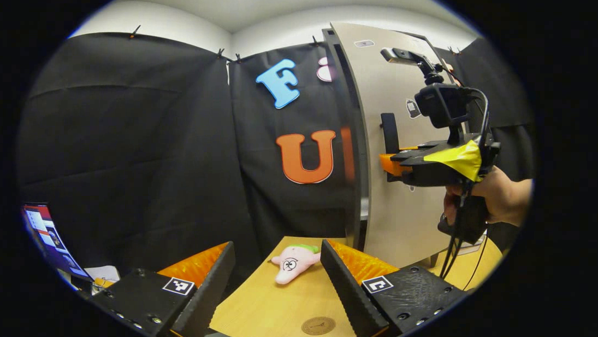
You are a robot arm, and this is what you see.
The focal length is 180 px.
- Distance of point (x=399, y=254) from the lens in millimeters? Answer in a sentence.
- The depth of point (x=399, y=254) is 396mm.
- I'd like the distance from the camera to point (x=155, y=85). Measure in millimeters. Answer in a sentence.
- The camera depth at point (x=155, y=85) is 487mm.
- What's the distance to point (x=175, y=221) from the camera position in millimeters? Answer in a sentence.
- Point (x=175, y=221) sits 614mm from the camera.
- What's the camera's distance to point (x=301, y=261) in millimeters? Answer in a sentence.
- From the lens, point (x=301, y=261) is about 548mm away.
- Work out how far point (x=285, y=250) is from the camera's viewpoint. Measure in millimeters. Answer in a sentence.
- Point (x=285, y=250) sits 591mm from the camera.
